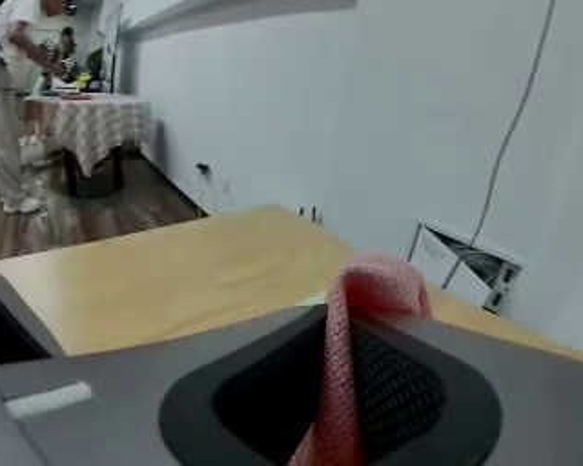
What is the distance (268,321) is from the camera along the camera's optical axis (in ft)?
0.330

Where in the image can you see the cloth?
(336, 423)

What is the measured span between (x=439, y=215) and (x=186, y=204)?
6.407 feet

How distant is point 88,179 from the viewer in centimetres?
219.4

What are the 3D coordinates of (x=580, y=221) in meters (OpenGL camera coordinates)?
(0.570, -0.012, -0.380)

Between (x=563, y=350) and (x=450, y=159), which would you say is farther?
(x=450, y=159)

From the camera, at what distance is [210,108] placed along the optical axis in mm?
1537

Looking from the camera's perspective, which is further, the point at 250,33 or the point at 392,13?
the point at 250,33

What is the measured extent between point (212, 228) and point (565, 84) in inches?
29.05

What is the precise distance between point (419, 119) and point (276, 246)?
501 mm

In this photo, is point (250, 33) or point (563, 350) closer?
point (563, 350)

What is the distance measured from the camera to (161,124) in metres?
2.241

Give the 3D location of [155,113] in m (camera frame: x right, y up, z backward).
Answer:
(-1.297, 1.040, -2.317)

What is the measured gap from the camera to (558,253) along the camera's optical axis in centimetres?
43.5

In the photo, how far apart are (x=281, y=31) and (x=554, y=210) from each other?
1.178 m

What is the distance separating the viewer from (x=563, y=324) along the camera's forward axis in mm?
444

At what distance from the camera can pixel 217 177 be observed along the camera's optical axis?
164.5cm

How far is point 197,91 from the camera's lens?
5.319 ft
